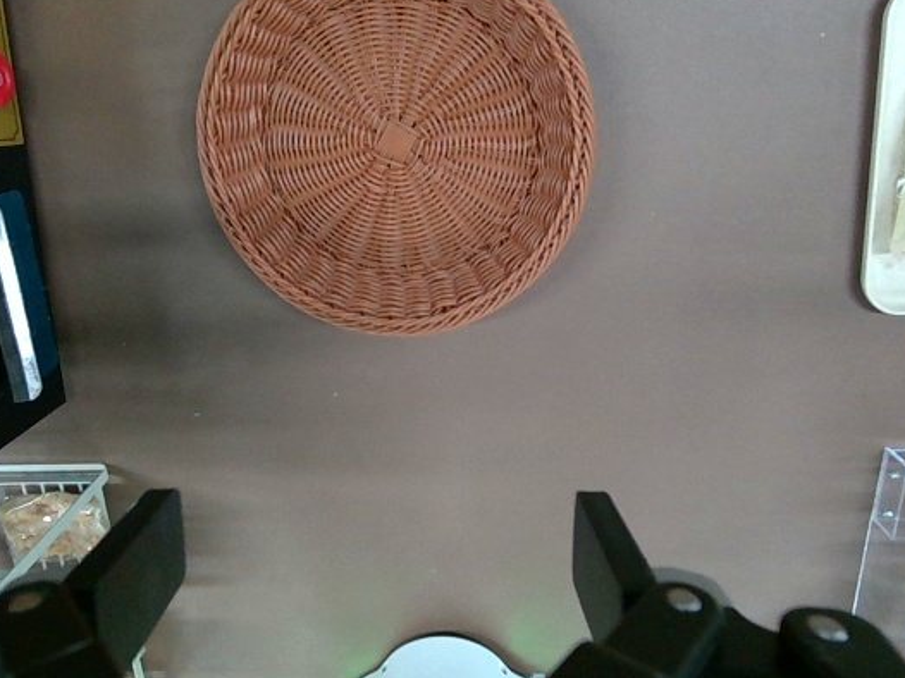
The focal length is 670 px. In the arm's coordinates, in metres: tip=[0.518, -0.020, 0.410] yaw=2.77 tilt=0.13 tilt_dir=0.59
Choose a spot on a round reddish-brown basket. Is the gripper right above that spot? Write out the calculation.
Round reddish-brown basket: at (396, 98)
Spot straight below the gripper: (451, 221)
Offset right in the picture ≈ -0.042 m
Offset up in the picture ≈ 0.096 m
Picture right, in the arm's axes = (cos(yaw), sin(yaw)) = (cos(2.77), sin(2.77)) = (-0.932, 0.363)
Picture up, in the arm's axes = (-sin(yaw), cos(yaw)) = (-0.363, -0.932)
Move = offset right × picture right + offset up × picture up = -0.042 × (-0.932, 0.363) + 0.096 × (-0.363, -0.932) = (0.004, -0.105) m
New position = tip + move = (0.518, -0.020) + (0.004, -0.105) = (0.522, -0.125) m
Length of the move = √(0.004² + (-0.105)²) = 0.105 m
Lined up (within 0.02 m)? 0.105 ≥ 0.02, so no
